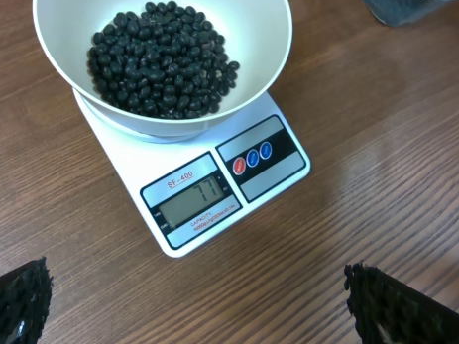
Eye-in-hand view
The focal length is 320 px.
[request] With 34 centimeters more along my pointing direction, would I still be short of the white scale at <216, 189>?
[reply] Nope.
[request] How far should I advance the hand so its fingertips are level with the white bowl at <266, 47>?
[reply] 7.4 inches.
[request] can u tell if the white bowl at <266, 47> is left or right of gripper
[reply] Right.
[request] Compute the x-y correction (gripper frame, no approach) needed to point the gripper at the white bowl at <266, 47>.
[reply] 1.8 inches right / 1.8 inches up.
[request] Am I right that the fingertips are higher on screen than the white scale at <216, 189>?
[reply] Nope.
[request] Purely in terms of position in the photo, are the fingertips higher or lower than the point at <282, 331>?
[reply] Higher.
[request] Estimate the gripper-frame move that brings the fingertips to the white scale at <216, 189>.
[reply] 0.3 inches right / 2.5 inches down / 6.3 inches forward.
